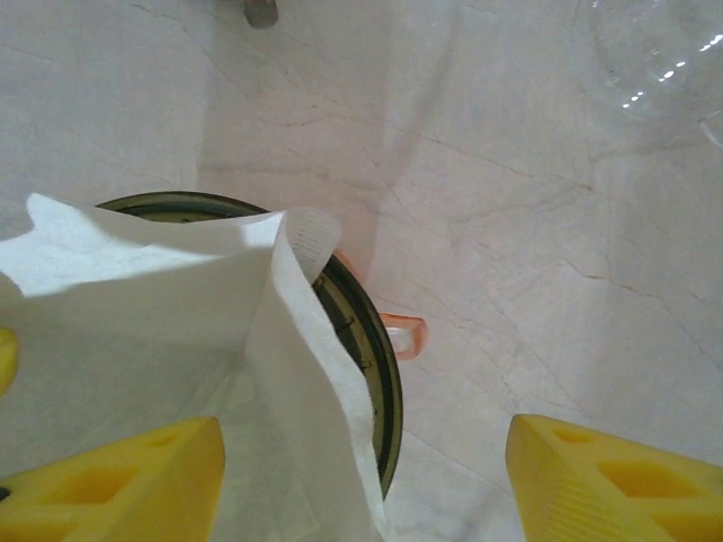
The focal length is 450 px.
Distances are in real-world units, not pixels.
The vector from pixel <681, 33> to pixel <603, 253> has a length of 137 millimeters.
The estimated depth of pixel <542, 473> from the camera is 77 millimeters.
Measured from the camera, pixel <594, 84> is 262 millimeters away.
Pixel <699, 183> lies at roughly 269 millimeters from the camera.
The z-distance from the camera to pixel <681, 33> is 261 millimeters.
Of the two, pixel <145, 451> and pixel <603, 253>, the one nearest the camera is pixel <145, 451>.
